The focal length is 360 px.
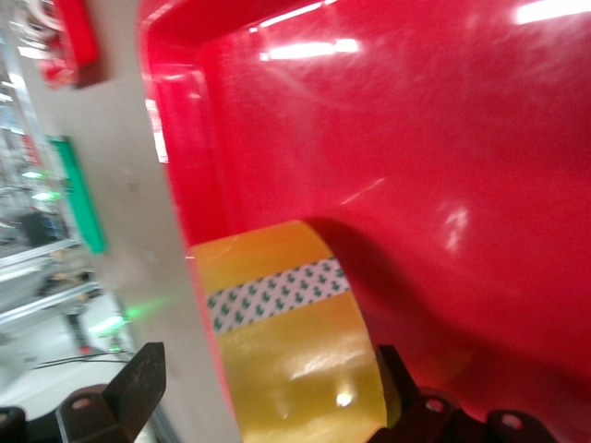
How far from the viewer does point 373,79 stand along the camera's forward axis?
123 millimetres

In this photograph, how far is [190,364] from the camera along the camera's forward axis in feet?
1.777

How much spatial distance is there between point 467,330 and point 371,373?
39 millimetres

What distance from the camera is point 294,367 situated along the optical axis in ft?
0.368

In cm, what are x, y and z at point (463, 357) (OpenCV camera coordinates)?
(6.1, 5.0, 13.1)

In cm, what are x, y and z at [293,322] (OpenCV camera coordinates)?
(-0.2, 3.3, 11.7)

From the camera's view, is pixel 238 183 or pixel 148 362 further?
pixel 238 183

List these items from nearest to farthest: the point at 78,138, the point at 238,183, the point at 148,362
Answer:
the point at 148,362, the point at 238,183, the point at 78,138

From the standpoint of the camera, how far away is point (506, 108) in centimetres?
9.4

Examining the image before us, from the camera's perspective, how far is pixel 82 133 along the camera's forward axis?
2.167ft

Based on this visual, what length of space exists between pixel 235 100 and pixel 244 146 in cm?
2.6

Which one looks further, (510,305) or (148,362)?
(148,362)

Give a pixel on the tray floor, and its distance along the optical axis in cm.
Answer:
(443,138), 11.0 cm

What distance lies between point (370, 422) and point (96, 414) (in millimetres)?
84

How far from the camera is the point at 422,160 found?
119 mm

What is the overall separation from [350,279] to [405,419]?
0.250ft

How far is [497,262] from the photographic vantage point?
10.9cm

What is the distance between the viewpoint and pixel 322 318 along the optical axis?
4.66 inches
